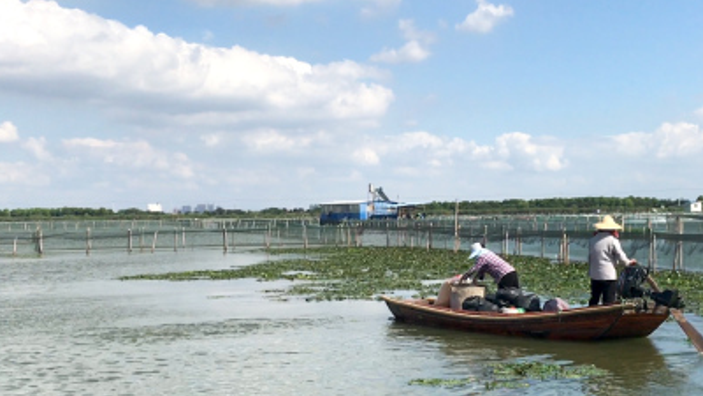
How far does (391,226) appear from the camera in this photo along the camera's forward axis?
6228 centimetres

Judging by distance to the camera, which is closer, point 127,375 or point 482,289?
point 127,375

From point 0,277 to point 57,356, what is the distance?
83.9 ft

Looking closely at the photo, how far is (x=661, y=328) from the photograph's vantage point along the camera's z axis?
57.6ft

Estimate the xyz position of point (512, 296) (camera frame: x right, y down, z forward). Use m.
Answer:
(3.03, 1.86, 17.24)

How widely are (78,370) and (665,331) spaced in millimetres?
10542

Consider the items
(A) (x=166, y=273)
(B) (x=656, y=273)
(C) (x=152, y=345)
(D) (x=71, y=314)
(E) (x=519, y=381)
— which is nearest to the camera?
(E) (x=519, y=381)

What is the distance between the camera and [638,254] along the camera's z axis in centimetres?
4208

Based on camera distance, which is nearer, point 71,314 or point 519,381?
point 519,381

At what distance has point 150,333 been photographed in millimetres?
19016

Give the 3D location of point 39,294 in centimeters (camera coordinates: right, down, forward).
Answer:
(-1005, 312, 2976)

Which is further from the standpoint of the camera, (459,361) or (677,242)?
(677,242)

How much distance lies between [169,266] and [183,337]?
27.0 m

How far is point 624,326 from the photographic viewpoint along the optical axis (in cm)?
1544

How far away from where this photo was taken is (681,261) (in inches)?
1194

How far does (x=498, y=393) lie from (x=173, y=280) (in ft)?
79.9

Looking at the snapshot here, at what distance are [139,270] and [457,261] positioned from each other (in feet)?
47.6

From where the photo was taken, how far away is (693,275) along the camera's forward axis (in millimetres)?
27764

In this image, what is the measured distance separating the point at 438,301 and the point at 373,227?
161 ft

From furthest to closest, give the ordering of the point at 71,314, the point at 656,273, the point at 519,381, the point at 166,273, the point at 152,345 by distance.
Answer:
the point at 166,273 → the point at 656,273 → the point at 71,314 → the point at 152,345 → the point at 519,381

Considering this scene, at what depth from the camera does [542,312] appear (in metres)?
16.1

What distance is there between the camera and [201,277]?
118 feet

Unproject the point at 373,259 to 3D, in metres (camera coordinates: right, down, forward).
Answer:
(1.04, 2.91, 43.28)
